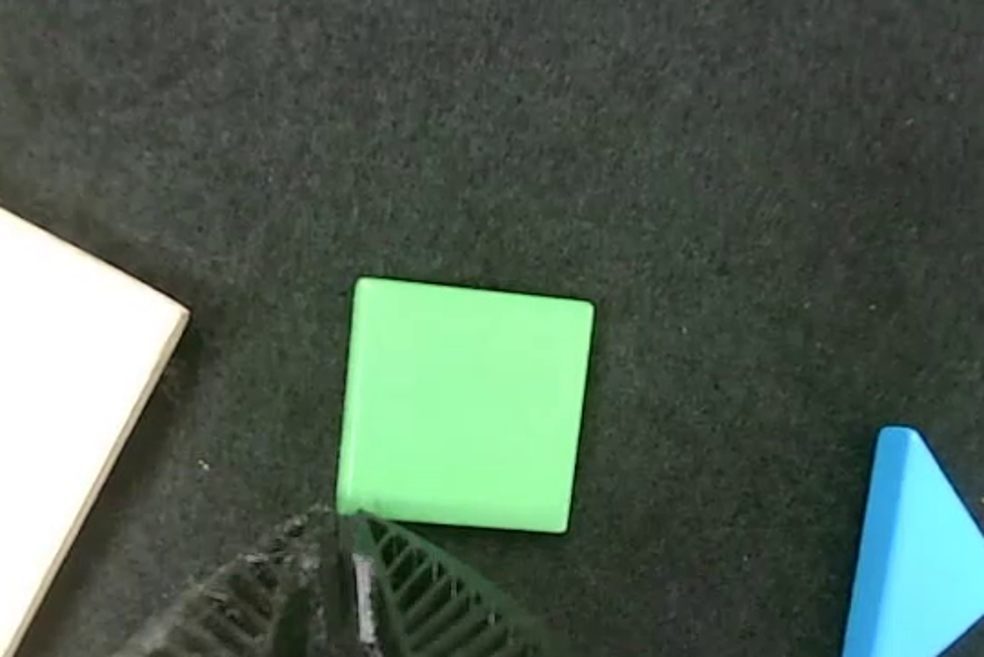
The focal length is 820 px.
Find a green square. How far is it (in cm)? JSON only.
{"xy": [466, 404], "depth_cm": 12.5}
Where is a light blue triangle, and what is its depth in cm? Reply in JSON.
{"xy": [906, 565], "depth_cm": 13.6}
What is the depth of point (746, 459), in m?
0.140
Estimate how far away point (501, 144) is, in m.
0.129
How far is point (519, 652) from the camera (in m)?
0.095
